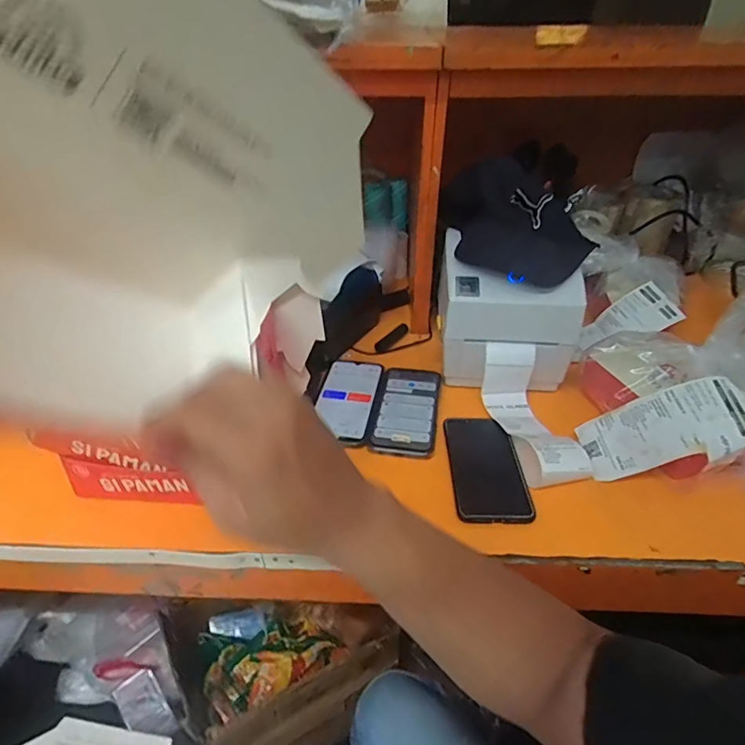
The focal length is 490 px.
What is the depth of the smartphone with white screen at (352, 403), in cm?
65.8
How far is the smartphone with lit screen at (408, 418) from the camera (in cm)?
64.4
